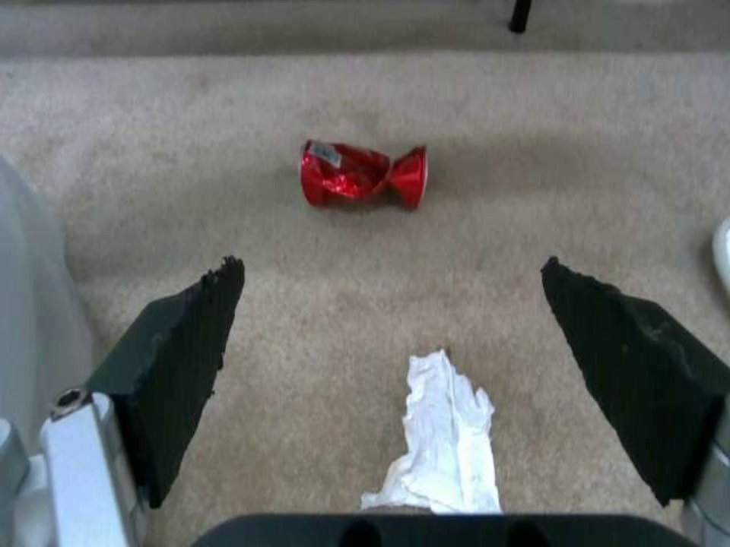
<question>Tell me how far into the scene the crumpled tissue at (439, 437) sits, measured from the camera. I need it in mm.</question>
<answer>About 275 millimetres.</answer>
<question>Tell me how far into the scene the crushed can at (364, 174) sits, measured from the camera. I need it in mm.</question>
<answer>About 382 millimetres.</answer>
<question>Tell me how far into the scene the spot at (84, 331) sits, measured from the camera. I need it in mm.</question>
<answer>About 331 millimetres.</answer>
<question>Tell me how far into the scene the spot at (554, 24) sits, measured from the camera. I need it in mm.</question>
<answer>About 614 millimetres.</answer>
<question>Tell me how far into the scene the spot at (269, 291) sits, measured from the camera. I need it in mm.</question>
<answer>About 358 millimetres.</answer>
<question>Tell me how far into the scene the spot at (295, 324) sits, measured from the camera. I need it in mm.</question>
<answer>About 340 millimetres.</answer>
